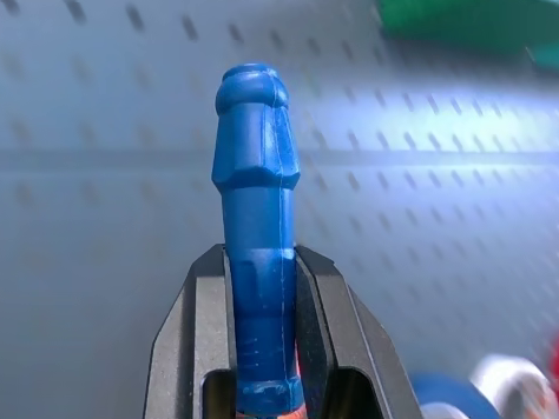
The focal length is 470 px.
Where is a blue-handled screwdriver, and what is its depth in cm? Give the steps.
Pixel: (258, 235)
Edges: (225, 246), (293, 245)
Size in the image = √((293 - 225)² + (246 - 245)²) = 68 px
Physical size ≈ 1.8 cm
Depth = focal length × physical size / size in the image = 470 × 1.8 / 68 = 12.4 cm
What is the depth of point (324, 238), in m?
0.27
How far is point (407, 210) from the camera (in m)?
0.31
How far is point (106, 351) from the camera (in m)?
0.20
